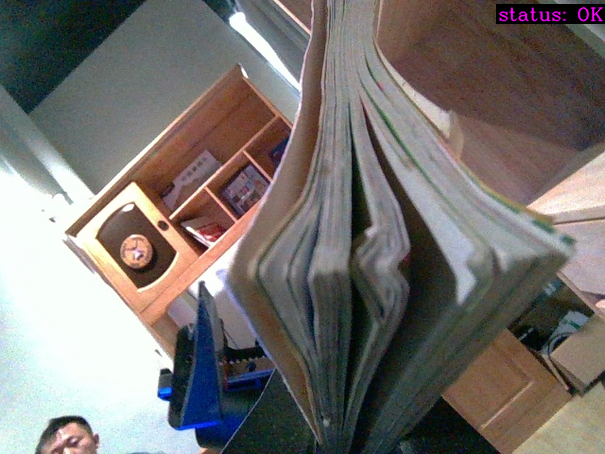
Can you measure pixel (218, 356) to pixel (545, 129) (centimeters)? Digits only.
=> 61.3
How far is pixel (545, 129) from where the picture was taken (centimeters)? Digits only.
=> 59.4
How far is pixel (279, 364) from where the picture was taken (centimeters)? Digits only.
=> 6.8
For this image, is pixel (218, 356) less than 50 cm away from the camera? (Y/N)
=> Y.
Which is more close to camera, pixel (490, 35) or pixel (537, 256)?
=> pixel (537, 256)
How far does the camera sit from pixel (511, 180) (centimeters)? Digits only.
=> 60.7
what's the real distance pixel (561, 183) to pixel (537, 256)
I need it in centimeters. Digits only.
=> 61.3
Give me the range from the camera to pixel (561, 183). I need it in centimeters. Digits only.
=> 55.3
